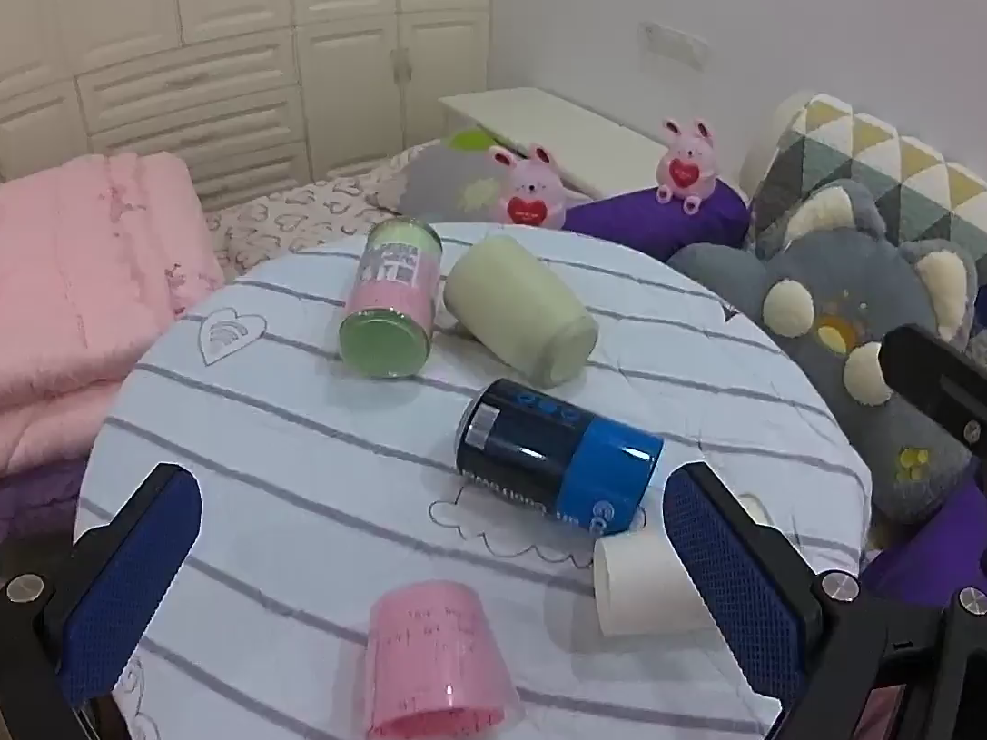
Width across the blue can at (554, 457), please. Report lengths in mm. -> 61 mm wide.
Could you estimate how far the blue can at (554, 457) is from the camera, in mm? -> Estimated at 284 mm.
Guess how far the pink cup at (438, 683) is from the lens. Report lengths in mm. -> Depth: 184 mm.
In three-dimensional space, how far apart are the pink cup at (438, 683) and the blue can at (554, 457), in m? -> Somewhere around 0.136 m.
